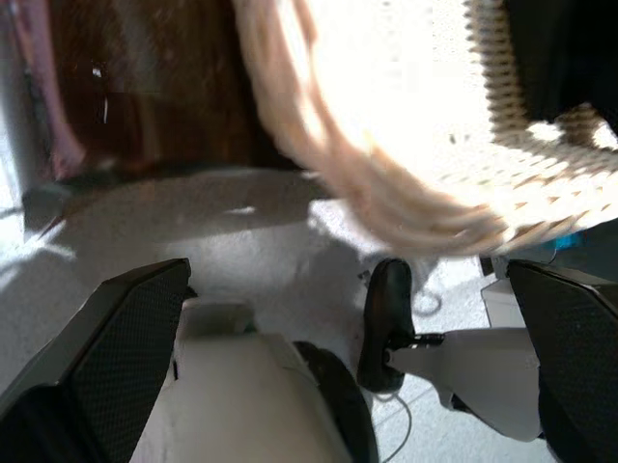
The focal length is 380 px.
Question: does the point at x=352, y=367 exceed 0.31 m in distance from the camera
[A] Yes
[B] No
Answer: [A]

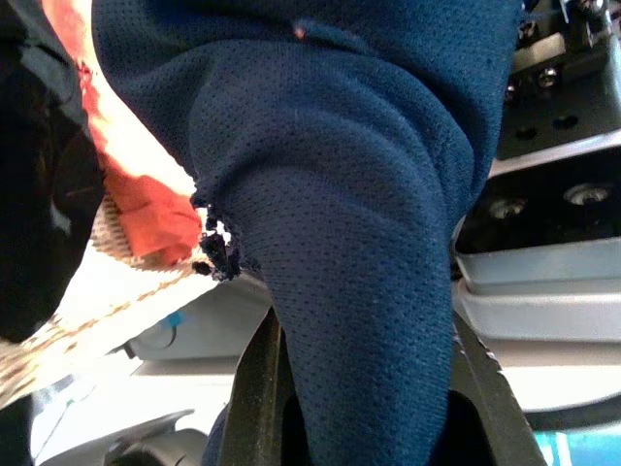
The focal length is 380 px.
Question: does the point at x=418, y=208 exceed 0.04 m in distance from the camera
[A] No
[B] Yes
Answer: [B]

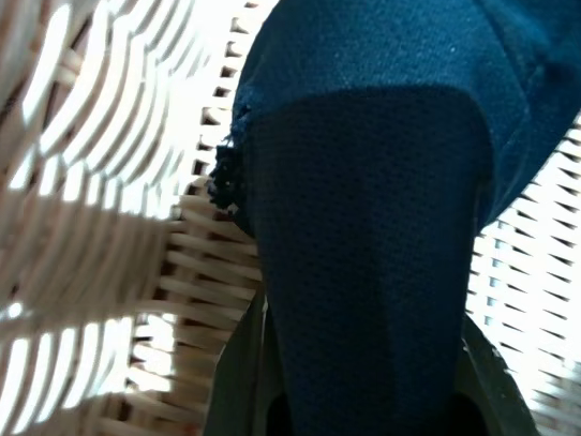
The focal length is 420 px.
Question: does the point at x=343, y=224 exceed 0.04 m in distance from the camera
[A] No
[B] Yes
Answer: [B]

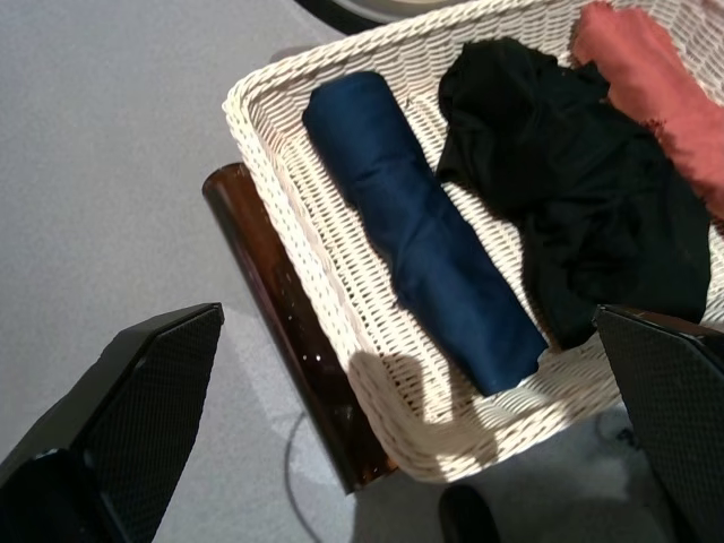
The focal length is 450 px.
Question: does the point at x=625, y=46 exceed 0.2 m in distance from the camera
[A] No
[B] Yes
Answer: [B]

